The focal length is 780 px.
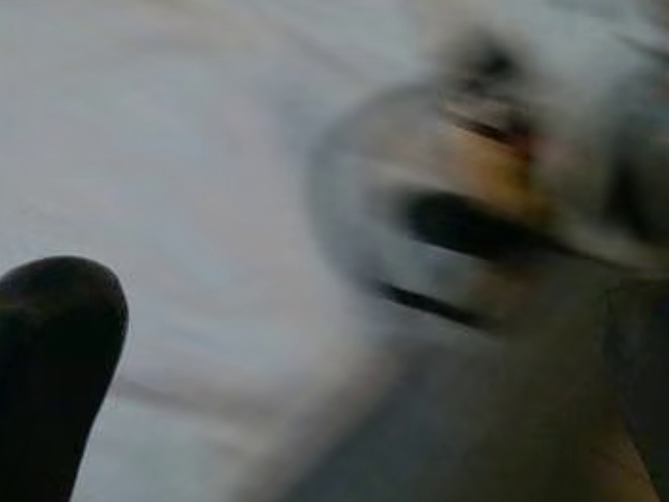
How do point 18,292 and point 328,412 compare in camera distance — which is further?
point 328,412

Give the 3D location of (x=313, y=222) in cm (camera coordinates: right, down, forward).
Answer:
(-1.0, -1.3, 35.5)

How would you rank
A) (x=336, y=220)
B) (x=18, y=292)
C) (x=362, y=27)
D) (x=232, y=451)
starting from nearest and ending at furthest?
(x=18, y=292) < (x=232, y=451) < (x=336, y=220) < (x=362, y=27)

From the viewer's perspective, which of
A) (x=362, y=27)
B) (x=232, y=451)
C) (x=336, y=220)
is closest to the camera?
(x=232, y=451)

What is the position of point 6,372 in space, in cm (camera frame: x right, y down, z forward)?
(-2.9, 1.1, 6.7)

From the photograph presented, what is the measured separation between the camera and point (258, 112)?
40.0 cm

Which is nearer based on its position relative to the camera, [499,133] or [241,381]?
[241,381]

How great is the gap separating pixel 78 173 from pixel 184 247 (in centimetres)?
8.0

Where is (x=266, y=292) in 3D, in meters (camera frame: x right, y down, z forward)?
(-0.030, 0.018, 0.334)

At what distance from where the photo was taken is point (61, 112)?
16.49 inches

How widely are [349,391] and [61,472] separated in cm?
23.7

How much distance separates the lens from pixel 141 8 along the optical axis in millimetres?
476

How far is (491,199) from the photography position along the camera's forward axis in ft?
1.275

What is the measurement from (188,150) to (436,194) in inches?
4.99

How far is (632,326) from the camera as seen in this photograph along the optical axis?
9.8cm

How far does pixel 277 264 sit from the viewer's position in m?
0.342

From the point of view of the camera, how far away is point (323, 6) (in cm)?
45.8

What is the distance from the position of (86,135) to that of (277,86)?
0.346 feet

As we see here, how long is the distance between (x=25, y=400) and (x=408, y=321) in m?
0.285

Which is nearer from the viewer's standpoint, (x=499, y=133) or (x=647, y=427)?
(x=647, y=427)

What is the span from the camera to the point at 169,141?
0.392 m

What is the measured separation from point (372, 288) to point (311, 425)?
0.069m

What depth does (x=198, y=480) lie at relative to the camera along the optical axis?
302mm
